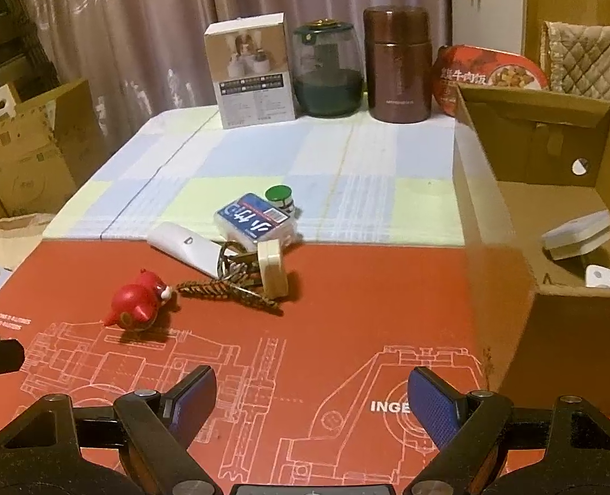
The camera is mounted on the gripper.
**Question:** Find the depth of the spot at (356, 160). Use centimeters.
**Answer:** 56 cm or so.

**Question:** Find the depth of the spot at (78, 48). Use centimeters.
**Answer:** 153 cm or so.

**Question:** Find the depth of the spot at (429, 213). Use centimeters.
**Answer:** 45 cm or so.

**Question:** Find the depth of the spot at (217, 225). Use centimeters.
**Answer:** 47 cm or so.

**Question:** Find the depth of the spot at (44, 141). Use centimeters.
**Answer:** 106 cm or so.

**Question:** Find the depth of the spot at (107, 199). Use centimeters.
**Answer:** 57 cm or so.

